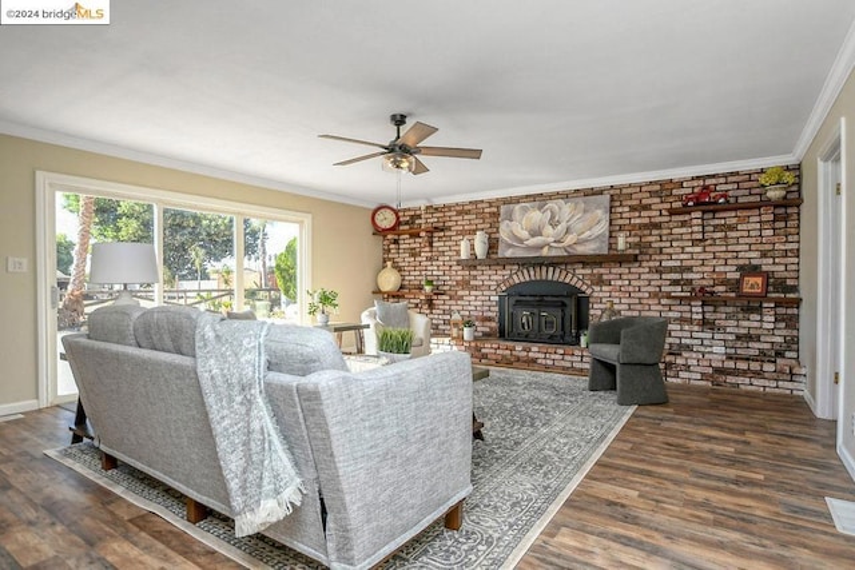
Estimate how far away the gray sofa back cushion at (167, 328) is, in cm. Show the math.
Opposite edges: (133, 330), (196, 330)
Real size ≈ 27.1 cm
Size in the image = 196 − 133 = 63 px
Focal length ≈ 470 px
Depth = focal length × real size ÷ size in the image = 470 × 27.1 ÷ 63 = 202.2 cm
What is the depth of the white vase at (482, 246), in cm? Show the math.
Opposite edges: (481, 230), (481, 259)
Real size ≈ 38.2 cm
Size in the image = 259 − 230 = 29 px
Depth = focal length × real size ÷ size in the image = 470 × 38.2 ÷ 29 = 619.1 cm
